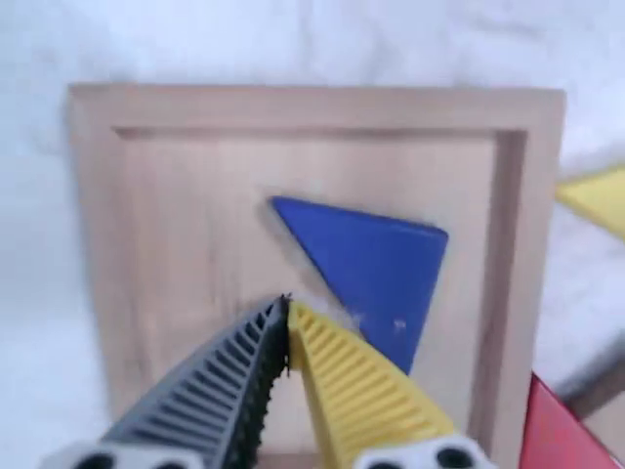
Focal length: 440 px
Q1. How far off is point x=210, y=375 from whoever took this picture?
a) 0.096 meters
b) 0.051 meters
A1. a

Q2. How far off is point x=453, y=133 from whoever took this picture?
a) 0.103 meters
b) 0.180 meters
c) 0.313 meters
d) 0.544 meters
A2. a

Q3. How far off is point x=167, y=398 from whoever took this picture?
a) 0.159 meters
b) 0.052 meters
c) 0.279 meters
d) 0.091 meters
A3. d

